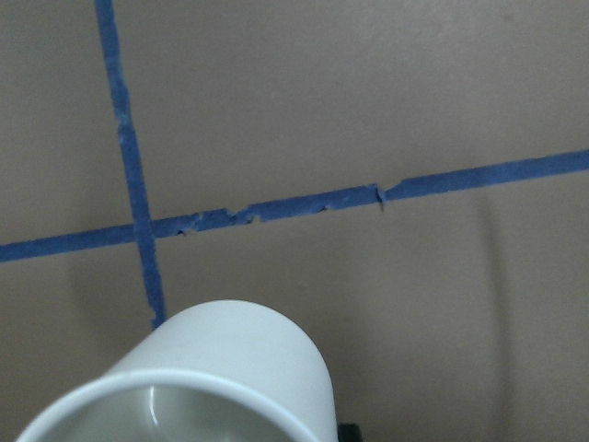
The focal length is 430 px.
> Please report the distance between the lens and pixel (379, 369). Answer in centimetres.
21.5 cm
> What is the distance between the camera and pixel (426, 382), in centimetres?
21.3 cm
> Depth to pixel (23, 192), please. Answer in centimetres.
23.2 cm
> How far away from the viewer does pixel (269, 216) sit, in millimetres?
219 mm
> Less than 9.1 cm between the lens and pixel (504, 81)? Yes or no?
no
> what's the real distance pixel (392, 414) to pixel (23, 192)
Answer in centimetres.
22.9 cm
